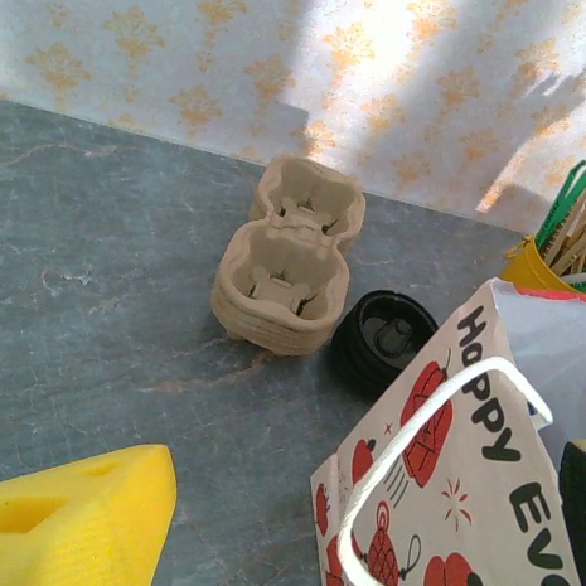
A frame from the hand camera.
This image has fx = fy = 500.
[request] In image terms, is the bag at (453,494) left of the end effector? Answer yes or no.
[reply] no
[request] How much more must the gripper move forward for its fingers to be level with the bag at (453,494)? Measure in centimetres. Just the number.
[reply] 7.5
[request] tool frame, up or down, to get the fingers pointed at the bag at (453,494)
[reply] down
